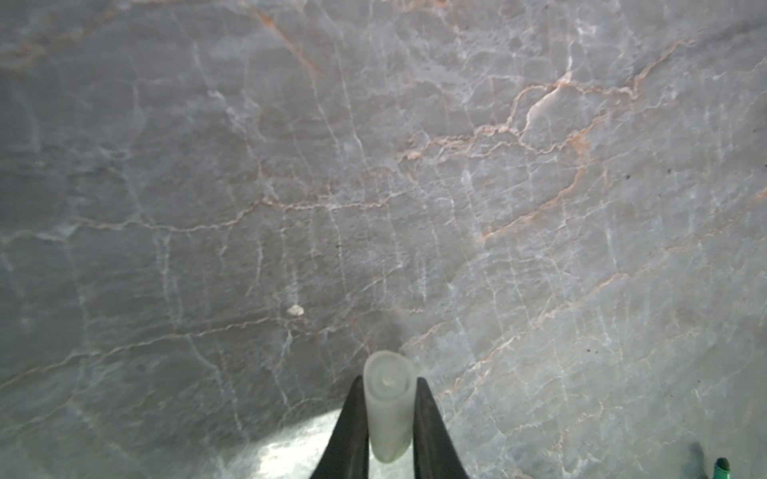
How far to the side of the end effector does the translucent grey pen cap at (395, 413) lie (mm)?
2 to the right

